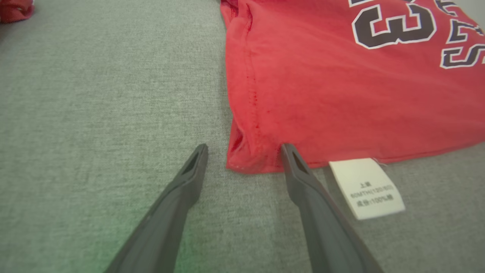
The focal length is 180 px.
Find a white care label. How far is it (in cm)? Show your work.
Pixel: (365, 187)
Opposite edges: (353, 159), (382, 216)
Size in the image = √((382 - 353)² + (216 - 159)²) = 64 px
Actual size ≈ 3.3 cm
Depth = focal length · actual size / size in the image = 180 · 3.3 / 64 = 9.3 cm
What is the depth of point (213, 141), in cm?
10.7
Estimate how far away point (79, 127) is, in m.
0.101
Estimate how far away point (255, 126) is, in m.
0.103
